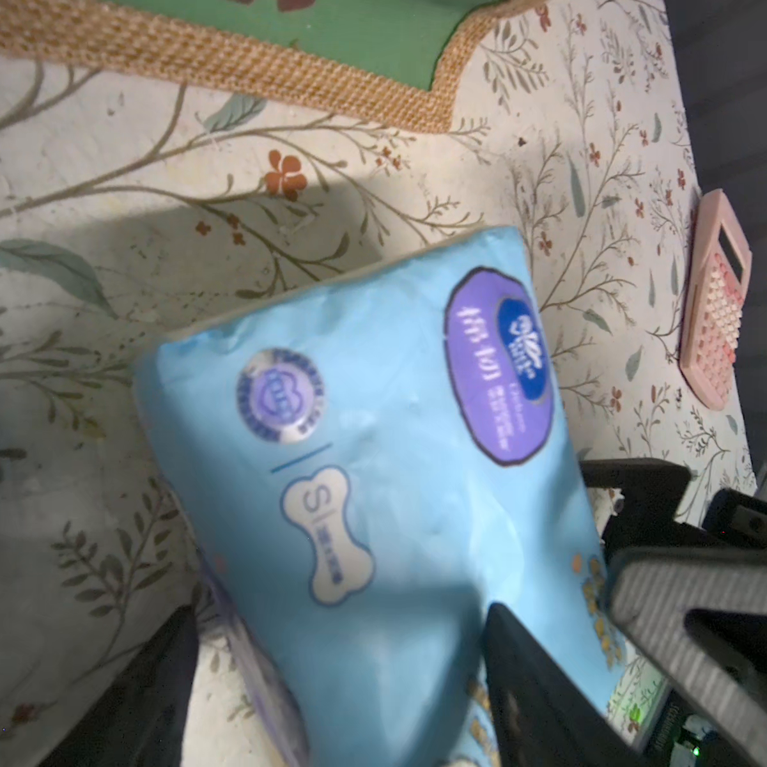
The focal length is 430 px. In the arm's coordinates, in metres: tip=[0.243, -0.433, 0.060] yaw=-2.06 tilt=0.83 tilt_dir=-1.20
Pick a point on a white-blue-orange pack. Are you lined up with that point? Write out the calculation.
White-blue-orange pack: at (353, 419)
Spot straight below the gripper: (339, 626)
Gap right in the image ≈ -0.012 m (as if seen from straight overhead; perspective puts the point's pixel right of the landing spot)
Gap up in the image ≈ 0.042 m
Image right, in the arm's axes = (cos(yaw), sin(yaw)) = (cos(-2.06), sin(-2.06)) = (-0.470, -0.883)
Image up, in the arm's axes = (-sin(yaw), cos(yaw)) = (0.883, -0.470)
Move = gap right · image right + gap up · image up = -0.012 · (-0.470, -0.883) + 0.042 · (0.883, -0.470) = (0.043, -0.009) m
Target = tip + move = (0.243, -0.433) + (0.043, -0.009) = (0.286, -0.442) m
Distance to move = √(0.043² + (-0.009)²) = 0.044 m
Lined up (within 0.02 m)? 0.044 ≥ 0.02, so no
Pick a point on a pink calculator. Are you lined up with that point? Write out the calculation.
Pink calculator: at (720, 273)
Spot straight below the gripper: (339, 626)
Gap right in the image ≈ 0.370 m
Gap up in the image ≈ 0.158 m
Image right, in the arm's axes = (cos(yaw), sin(yaw)) = (cos(-2.06), sin(-2.06)) = (-0.470, -0.883)
Image up, in the arm's axes = (-sin(yaw), cos(yaw)) = (0.883, -0.470)
Move = gap right · image right + gap up · image up = 0.370 · (-0.470, -0.883) + 0.158 · (0.883, -0.470) = (-0.034, -0.401) m
Target = tip + move = (0.243, -0.433) + (-0.034, -0.401) = (0.209, -0.834) m
Distance to move = √((-0.034)² + (-0.401)²) = 0.402 m
Lined up (within 0.02 m)? 0.402 ≥ 0.02, so no
